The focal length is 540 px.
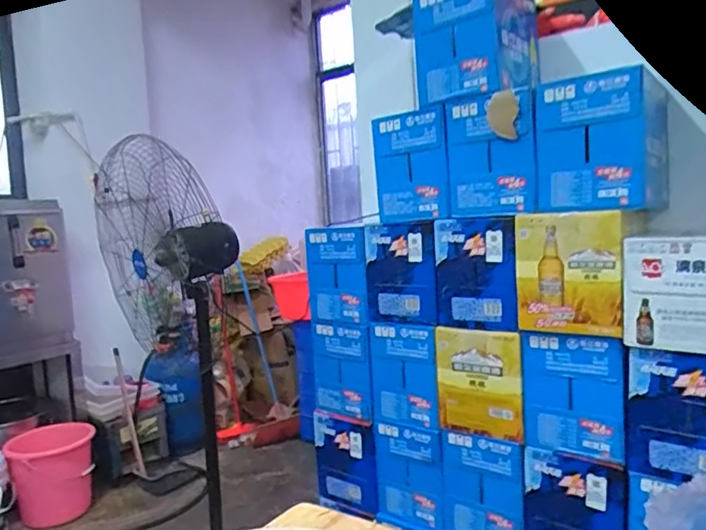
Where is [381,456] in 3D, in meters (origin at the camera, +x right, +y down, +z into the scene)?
(0.085, 0.566, 1.610)

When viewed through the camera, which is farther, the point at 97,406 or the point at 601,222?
the point at 97,406

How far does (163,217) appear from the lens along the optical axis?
143.5 cm

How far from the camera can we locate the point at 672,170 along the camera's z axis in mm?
1366

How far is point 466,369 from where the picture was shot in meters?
1.40

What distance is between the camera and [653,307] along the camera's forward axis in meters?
1.12

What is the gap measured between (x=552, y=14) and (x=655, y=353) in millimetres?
937

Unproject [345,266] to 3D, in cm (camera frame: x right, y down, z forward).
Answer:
(-2.2, 0.3, 162.3)

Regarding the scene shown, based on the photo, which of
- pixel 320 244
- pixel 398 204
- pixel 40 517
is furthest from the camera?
pixel 40 517

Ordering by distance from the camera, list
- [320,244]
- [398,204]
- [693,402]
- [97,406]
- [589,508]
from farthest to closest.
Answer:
[97,406] → [320,244] → [398,204] → [589,508] → [693,402]

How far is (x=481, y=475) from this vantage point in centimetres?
142.8

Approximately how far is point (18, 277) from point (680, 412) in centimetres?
248.0

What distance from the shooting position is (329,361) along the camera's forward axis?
1716mm

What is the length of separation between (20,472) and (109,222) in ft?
4.39

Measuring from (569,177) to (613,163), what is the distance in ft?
0.30

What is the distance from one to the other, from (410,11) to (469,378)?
96.6 centimetres

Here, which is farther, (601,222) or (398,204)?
(398,204)

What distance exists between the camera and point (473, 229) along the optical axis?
136.5 centimetres

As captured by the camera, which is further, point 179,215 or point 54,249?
point 54,249

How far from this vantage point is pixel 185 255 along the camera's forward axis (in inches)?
56.10

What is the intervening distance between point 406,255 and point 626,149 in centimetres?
59.1

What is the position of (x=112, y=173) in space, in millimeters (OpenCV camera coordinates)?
(-662, -251, 1500)

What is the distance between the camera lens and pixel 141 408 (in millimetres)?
2715
